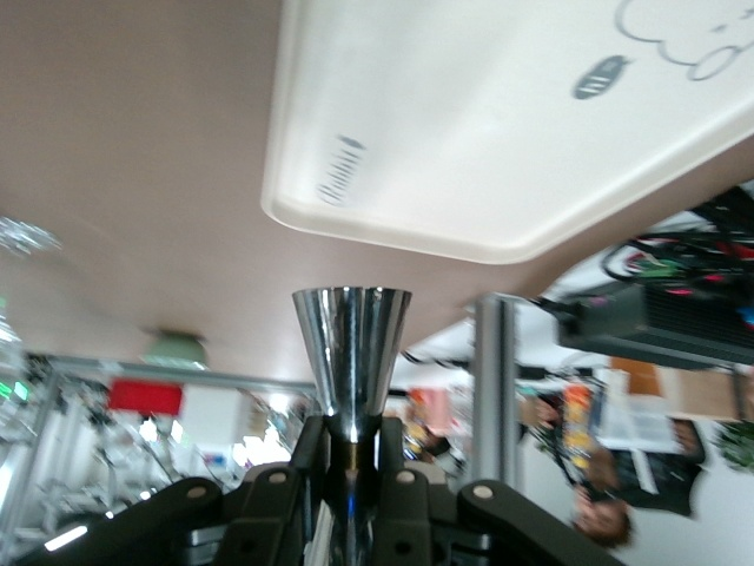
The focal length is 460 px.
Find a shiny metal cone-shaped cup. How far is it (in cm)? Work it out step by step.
Pixel: (351, 324)
Opposite edges: (346, 441), (352, 288)
Size in the image = √((352 − 346)² + (441 − 288)²) = 153 px
Actual size ≈ 4.8 cm
Distance from the camera = focal length × actual size / size in the image = 460 × 4.8 / 153 = 14.4 cm
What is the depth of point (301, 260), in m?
0.47
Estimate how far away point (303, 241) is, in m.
0.42
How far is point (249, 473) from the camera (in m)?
0.13
